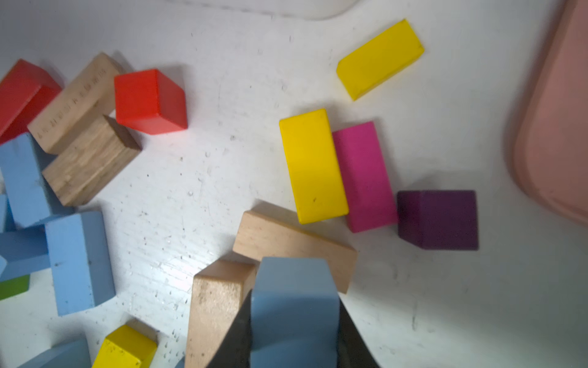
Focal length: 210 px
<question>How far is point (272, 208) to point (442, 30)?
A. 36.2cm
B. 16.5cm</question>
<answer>B.</answer>
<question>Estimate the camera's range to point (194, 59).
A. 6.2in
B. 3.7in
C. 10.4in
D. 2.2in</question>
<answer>A.</answer>
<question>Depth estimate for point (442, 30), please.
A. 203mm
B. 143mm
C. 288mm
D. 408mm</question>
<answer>B.</answer>
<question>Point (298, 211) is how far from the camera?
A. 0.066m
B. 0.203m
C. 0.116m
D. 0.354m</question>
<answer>C.</answer>
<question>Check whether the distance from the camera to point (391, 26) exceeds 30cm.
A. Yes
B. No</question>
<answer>B.</answer>
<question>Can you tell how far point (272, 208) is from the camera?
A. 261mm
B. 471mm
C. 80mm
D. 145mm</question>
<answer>D.</answer>
